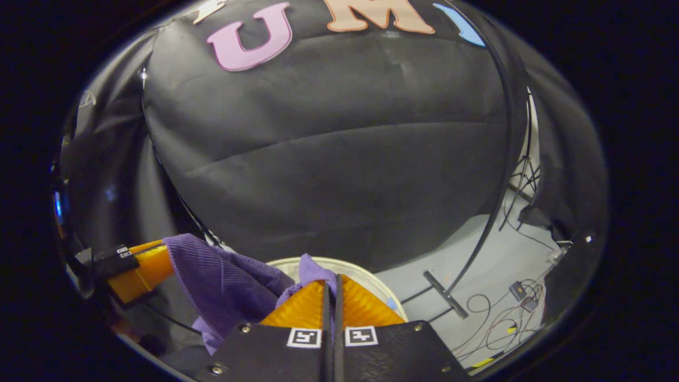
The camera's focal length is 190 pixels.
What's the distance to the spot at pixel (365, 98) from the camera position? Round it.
17 in
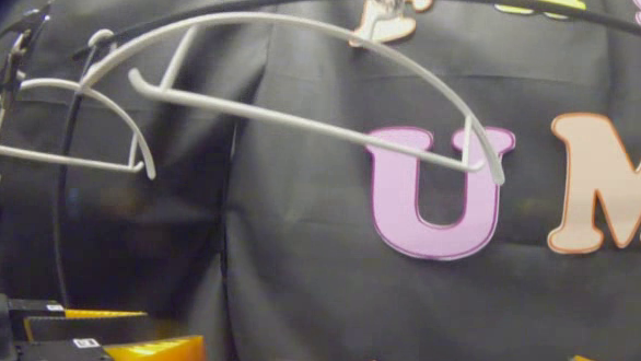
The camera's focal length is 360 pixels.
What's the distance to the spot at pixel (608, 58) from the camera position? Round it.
21 in
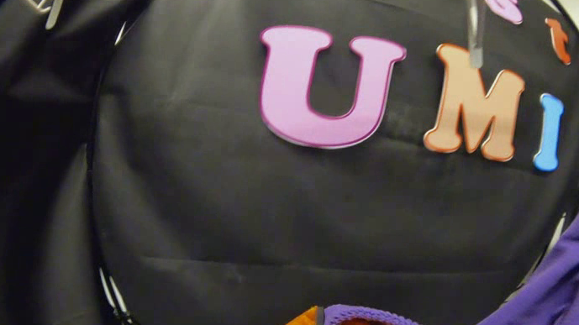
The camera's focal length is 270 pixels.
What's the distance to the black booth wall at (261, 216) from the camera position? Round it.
20 in
